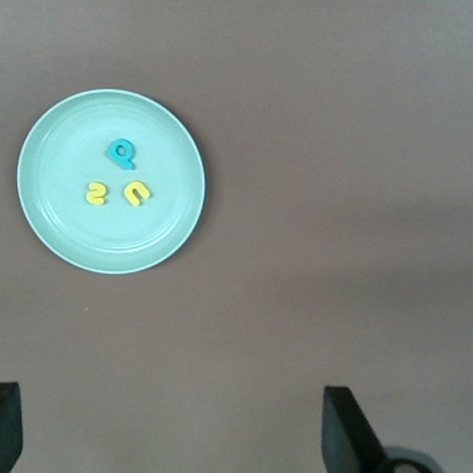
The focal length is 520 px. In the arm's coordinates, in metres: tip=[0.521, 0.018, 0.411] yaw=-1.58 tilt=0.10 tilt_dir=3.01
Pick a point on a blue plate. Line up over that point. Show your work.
Blue plate: at (110, 138)
Where the gripper would land: (200, 189)
Offset right in the picture ≈ -0.096 m
Offset up in the picture ≈ 0.054 m
Picture right, in the arm's axes = (cos(yaw), sin(yaw)) = (cos(-1.58), sin(-1.58)) = (-0.009, -1.000)
Picture up, in the arm's axes = (-sin(yaw), cos(yaw)) = (1.000, -0.009)
Move = offset right · picture right + offset up · picture up = -0.096 · (-0.009, -1.000) + 0.054 · (1.000, -0.009) = (0.055, 0.096) m
Goal = tip + move = (0.521, 0.018) + (0.055, 0.096) = (0.576, 0.114) m
Distance to move = √(0.055² + 0.096²) = 0.111 m
Lined up to begin with (within 0.02 m)? 0.111 ≥ 0.02, so no
